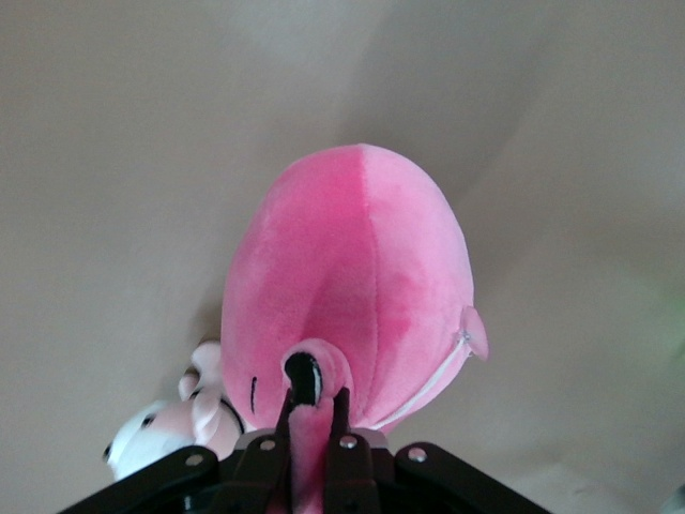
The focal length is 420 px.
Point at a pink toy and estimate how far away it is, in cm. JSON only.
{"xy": [350, 278], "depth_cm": 16.1}
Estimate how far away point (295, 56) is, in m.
0.366
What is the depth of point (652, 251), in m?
0.474
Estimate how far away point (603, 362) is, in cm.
53.8
